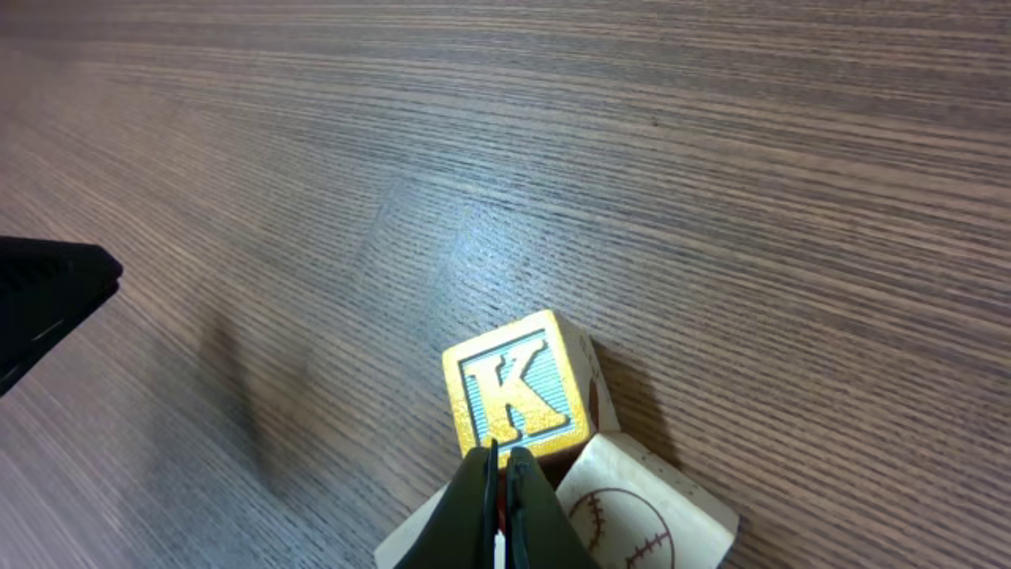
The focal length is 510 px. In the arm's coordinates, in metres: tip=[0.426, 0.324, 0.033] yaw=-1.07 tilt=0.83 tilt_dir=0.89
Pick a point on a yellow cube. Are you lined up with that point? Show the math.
Yellow cube: pixel (514, 397)
Going straight down, the gripper lands at: (565, 466)
Error right in the image ≈ -0.002 m
Error up in the image ≈ 0.015 m
Image right, in the arm's axes = (cos(yaw), sin(yaw)) = (cos(-1.07), sin(-1.07)) = (0.480, -0.877)
Image up, in the arm's axes = (-sin(yaw), cos(yaw)) = (0.877, 0.480)
Move = error right · image right + error up · image up = -0.002 · (0.480, -0.877) + 0.015 · (0.877, 0.480) = (0.012, 0.009) m
Target = tip + move = (0.426, 0.324) + (0.012, 0.009) = (0.438, 0.333) m
Length of the move = √(0.012² + 0.009²) = 0.015 m
Lined up (within 0.02 m)? 0.015 < 0.02, so yes
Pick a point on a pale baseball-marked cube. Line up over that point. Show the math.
Pale baseball-marked cube: pixel (640, 509)
Going straight down, the gripper lands at: (565, 466)
Error right in the image ≈ 0.023 m
Error up in the image ≈ -0.007 m
Image right, in the arm's axes = (cos(yaw), sin(yaw)) = (cos(-1.07), sin(-1.07)) = (0.480, -0.877)
Image up, in the arm's axes = (-sin(yaw), cos(yaw)) = (0.877, 0.480)
Move = error right · image right + error up · image up = 0.023 · (0.480, -0.877) + (-0.007) · (0.877, 0.480) = (0.005, -0.024) m
Target = tip + move = (0.426, 0.324) + (0.005, -0.024) = (0.431, 0.300) m
Length of the move = √(0.005² + (-0.024)²) = 0.025 m
Lined up to begin with (within 0.02 m)? 0.025 ≥ 0.02, so no
